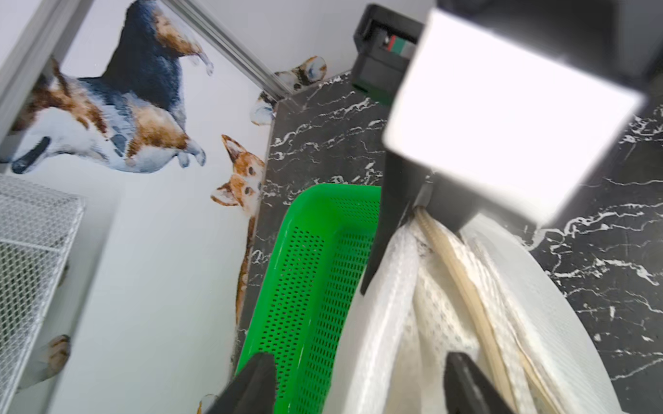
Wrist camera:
dist the surface at (x=22, y=356) to the surface at (x=302, y=131)? Answer in a sentence.
=> From the surface at (x=22, y=356) to the surface at (x=302, y=131) it is 0.548 metres.
The surface at (x=227, y=401) — depth? Answer in a sentence.
=> The estimated depth of the surface at (x=227, y=401) from the camera is 0.081 metres.
Now determine: the surface at (x=350, y=165) or the surface at (x=302, y=131), which is farther from the camera? Answer in a sentence.
=> Of the surface at (x=350, y=165) and the surface at (x=302, y=131), the one with the larger depth is the surface at (x=302, y=131).
How far back from the lens is the surface at (x=170, y=97)? Answer in a sentence.
=> The distance between the lens and the surface at (x=170, y=97) is 0.631 metres.
The surface at (x=594, y=301) — depth? Answer in a sentence.
=> Relative to the camera, the surface at (x=594, y=301) sits at a depth of 0.348 metres.
